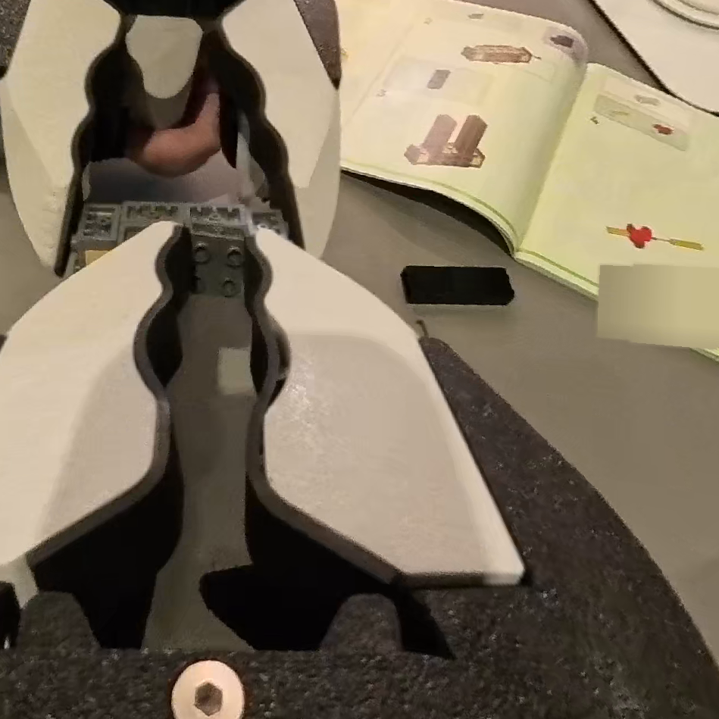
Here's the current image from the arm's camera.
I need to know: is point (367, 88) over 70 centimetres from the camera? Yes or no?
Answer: No.
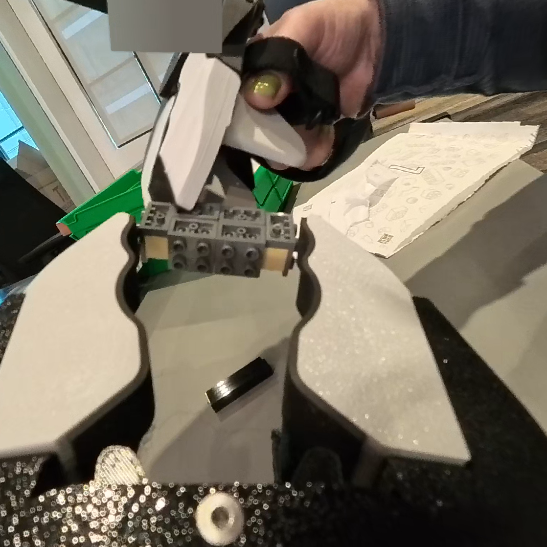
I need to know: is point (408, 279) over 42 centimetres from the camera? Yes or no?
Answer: No.
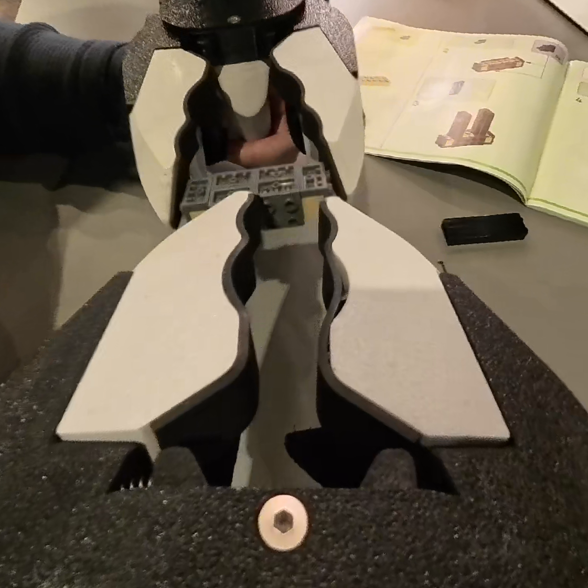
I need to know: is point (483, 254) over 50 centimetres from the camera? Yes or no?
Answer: No.
